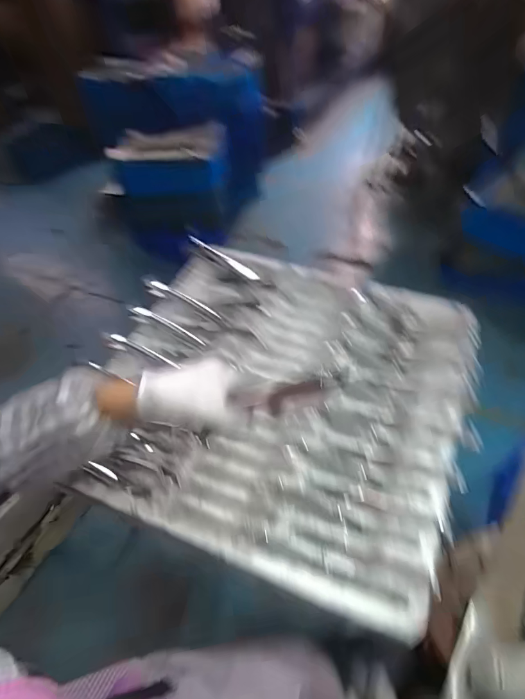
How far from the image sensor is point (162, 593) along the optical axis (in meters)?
1.109

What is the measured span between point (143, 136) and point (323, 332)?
2.056 m

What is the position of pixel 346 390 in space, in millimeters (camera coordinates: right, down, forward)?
(137, 74, 594)

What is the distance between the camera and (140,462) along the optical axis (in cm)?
48.7

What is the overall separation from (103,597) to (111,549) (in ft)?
0.487

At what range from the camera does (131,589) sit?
1.112 meters

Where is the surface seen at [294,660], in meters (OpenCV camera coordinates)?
(0.045, 0.443, 0.448)

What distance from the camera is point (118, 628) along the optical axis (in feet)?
3.403

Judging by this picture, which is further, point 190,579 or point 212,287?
point 190,579

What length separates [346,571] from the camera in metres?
0.407

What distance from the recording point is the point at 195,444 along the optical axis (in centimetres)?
51.9

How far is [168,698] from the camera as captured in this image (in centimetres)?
37.4

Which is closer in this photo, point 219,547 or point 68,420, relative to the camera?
point 68,420

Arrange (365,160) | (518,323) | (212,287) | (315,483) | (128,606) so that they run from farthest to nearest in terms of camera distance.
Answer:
(365,160)
(518,323)
(128,606)
(212,287)
(315,483)

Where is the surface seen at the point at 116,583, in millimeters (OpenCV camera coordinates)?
(-487, 785, 1114)

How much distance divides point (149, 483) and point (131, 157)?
1974 millimetres

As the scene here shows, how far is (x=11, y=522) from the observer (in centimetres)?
67.5

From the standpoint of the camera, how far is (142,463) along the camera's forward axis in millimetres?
487

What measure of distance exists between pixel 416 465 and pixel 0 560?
786 millimetres

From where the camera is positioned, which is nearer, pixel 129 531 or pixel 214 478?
pixel 214 478

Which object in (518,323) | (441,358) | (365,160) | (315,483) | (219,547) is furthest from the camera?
(365,160)

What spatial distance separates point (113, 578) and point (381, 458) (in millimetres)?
1094

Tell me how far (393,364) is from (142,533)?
3.449ft
